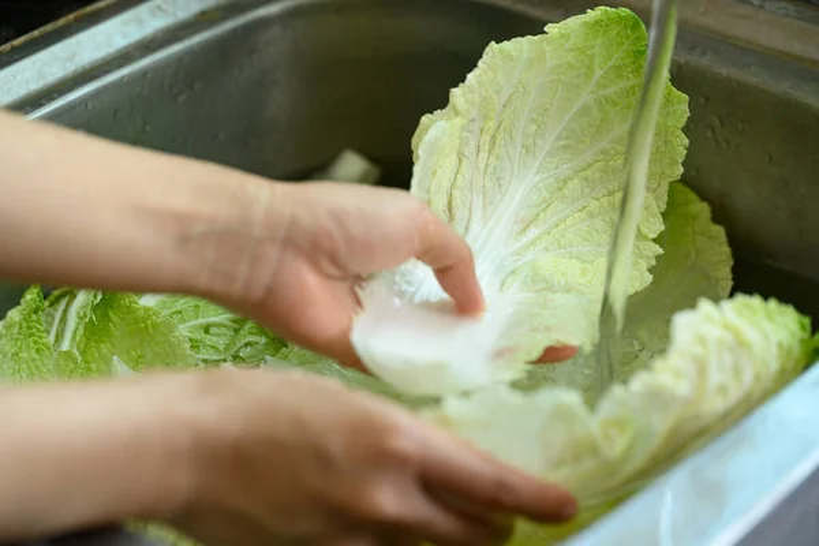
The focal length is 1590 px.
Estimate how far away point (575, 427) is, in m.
0.553
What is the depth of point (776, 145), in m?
0.776
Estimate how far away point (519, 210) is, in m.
0.738
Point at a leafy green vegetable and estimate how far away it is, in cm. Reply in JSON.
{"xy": [524, 205], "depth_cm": 74.0}
